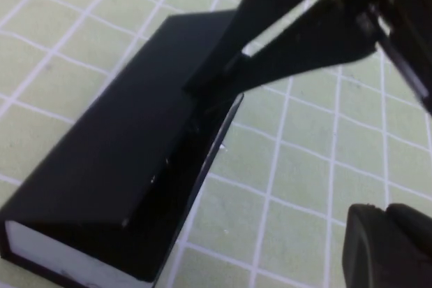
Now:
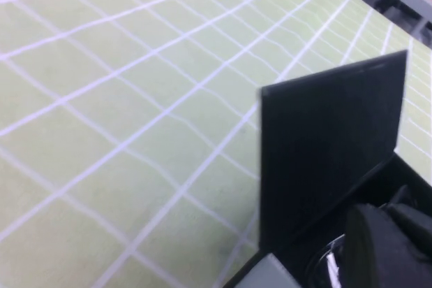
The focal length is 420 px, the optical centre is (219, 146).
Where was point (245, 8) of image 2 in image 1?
out of view
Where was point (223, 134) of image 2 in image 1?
[21, 79]
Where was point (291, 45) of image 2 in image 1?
out of view
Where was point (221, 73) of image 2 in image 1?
[23, 4]
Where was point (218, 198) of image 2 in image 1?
[8, 156]
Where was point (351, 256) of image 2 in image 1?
on the gripper
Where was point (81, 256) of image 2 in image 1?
out of view
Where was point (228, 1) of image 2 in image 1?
out of view
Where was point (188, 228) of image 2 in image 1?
out of view
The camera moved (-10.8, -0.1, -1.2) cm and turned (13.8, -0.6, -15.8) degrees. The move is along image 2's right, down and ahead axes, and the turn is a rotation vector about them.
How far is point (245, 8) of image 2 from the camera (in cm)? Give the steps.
Same point in image 1: out of view, so can't triangulate
Depth by eye ≈ 43.1 cm
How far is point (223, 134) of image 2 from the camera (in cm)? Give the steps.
Same point in image 1: (21, 79)
Lens distortion: small
Corrected for the turn = (21, 79) rotated by (-13.8, 0.6, 15.8) degrees = (42, 130)
Parallax in x = 42 − 223 = -181 px
Pixels from centre = 42 − 219 = -177 px
Depth = (focal length × move right − pixels from centre × move ahead) ÷ parallax = (420 × (-10.8) − (-177) × (-1.2)) ÷ (-181) = (-4536 − 212.4) ÷ (-181) = -4748.4 ÷ (-181) = 26.2 cm
